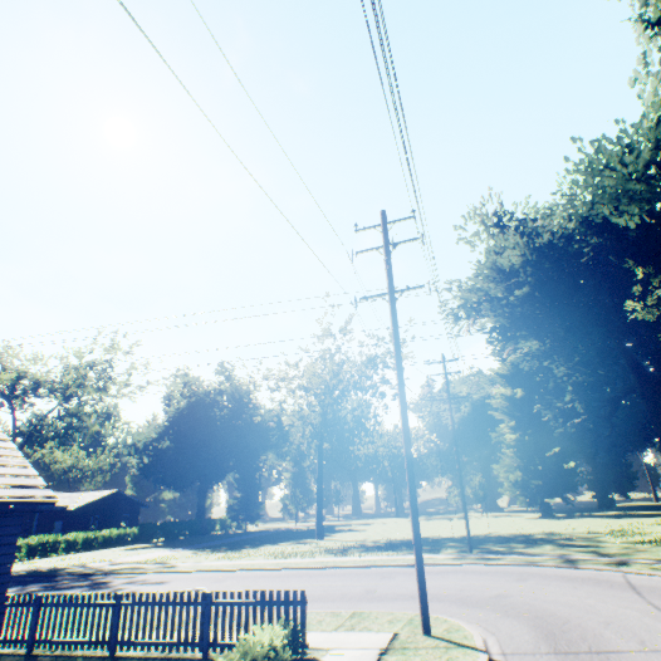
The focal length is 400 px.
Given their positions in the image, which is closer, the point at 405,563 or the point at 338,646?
the point at 338,646

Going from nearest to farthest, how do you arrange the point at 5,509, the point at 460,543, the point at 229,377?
the point at 5,509 < the point at 460,543 < the point at 229,377

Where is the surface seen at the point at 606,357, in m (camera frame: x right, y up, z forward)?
(27.84, -2.79, 38.70)

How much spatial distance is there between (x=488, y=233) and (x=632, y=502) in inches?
2709

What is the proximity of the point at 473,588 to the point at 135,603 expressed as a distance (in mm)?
10461

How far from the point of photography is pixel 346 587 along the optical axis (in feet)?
48.8

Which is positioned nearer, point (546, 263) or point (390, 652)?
point (390, 652)

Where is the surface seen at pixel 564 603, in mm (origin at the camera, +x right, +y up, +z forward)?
(6594, -7684, 10401)

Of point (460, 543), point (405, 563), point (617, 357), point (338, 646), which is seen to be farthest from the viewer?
point (617, 357)

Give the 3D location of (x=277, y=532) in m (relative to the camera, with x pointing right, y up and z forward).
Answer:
(-7.17, -27.75, 53.84)

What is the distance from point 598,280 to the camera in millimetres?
36156

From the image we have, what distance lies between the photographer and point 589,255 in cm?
3585

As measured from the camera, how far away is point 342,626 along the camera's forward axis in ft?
32.0

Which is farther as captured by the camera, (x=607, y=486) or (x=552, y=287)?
(x=607, y=486)

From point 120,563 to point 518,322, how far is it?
36.7 metres

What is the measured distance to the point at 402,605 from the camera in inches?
458

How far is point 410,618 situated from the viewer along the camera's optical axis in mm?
9908

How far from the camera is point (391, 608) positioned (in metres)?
11.3

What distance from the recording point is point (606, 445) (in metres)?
58.0

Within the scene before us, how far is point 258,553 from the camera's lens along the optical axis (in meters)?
29.0

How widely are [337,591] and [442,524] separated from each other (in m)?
37.3

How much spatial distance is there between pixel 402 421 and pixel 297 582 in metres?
10.8

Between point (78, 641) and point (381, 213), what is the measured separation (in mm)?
14433
